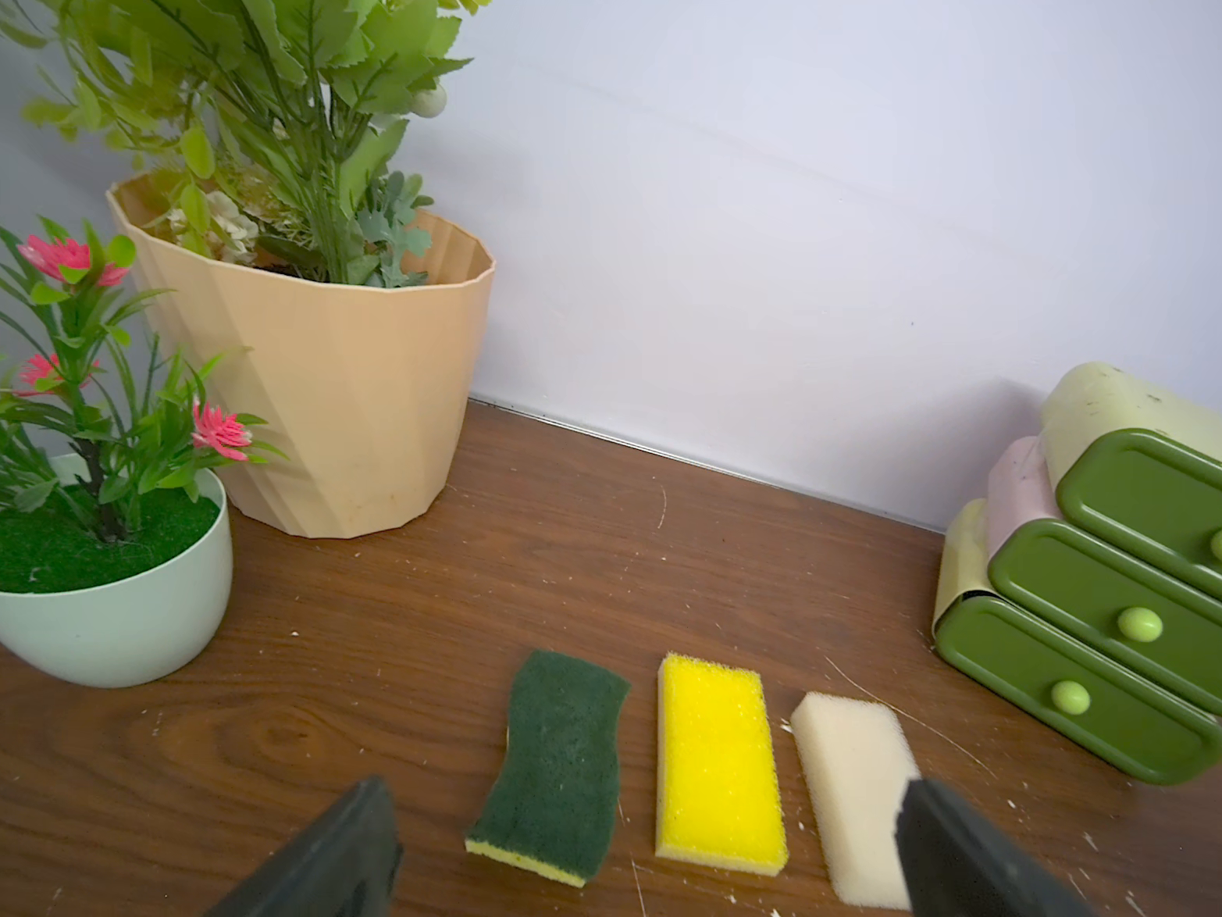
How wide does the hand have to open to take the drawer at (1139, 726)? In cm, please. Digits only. 6.8
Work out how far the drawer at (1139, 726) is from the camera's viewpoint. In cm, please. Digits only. 40.4
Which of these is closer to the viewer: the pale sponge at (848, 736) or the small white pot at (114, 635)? small white pot
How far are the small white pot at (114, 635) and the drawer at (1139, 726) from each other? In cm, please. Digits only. 65.7
